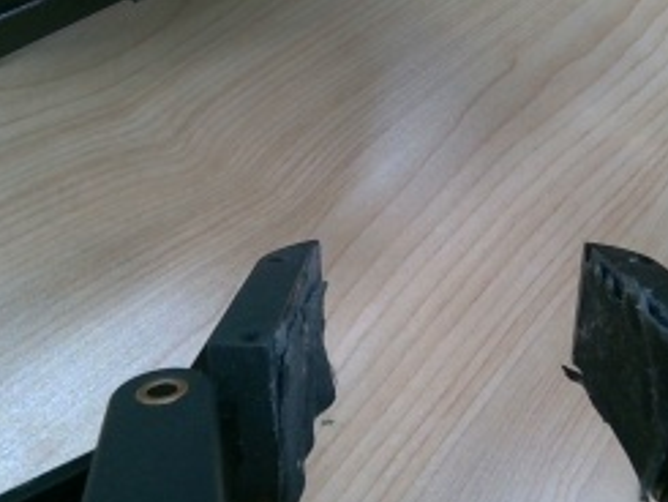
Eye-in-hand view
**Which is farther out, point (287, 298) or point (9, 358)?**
point (9, 358)

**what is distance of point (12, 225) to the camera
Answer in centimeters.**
16.6

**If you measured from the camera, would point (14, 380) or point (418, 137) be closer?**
point (14, 380)

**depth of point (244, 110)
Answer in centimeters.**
20.1

